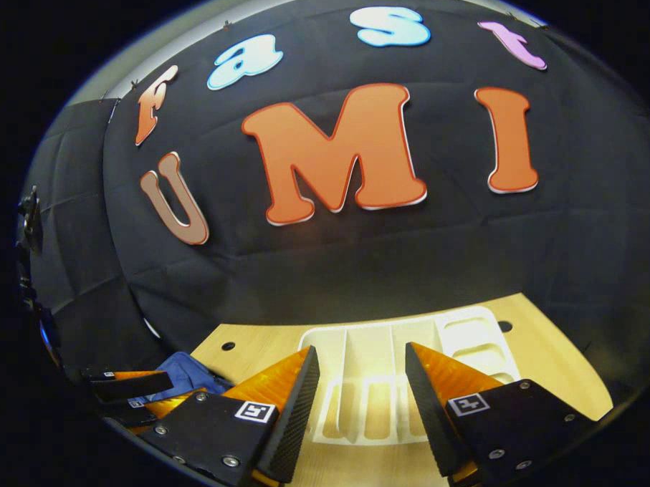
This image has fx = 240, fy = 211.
* **depth to the spot at x=283, y=386:** 4.4 inches.
* **the spot at x=363, y=86 depth from viewpoint:** 13.8 inches.
* **the spot at x=414, y=307 camera range:** 21.4 inches.
* **3D dist the spot at x=283, y=386 to the spot at x=428, y=197:** 17.0 inches.
* **range to the spot at x=428, y=197:** 16.4 inches.
* **3D dist the spot at x=322, y=229 to the spot at x=248, y=341:** 19.3 inches.
* **Euclidean distance the spot at x=165, y=297 to the spot at x=363, y=86:** 41.8 inches.
